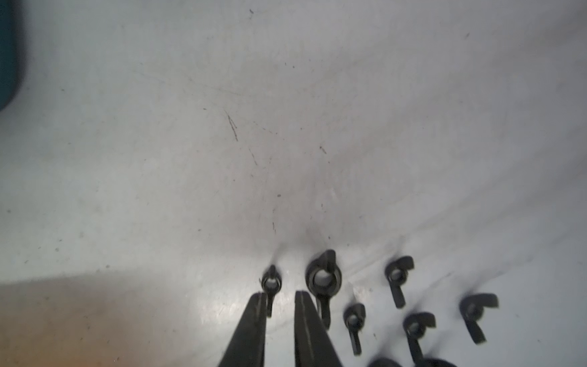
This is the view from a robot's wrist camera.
**Question:** Let me know the depth of the surface at (159, 104). Use centimetres. No need to be exact. Just the number.
**Answer:** 12

**Question:** which of the surface at (78, 81) and the surface at (462, 309) does the camera see from farther away
**Answer:** surface at (462, 309)

**Question:** Range to the surface at (146, 175)? Use centimetres. No need to be exact. Just the number.
**Answer:** 12

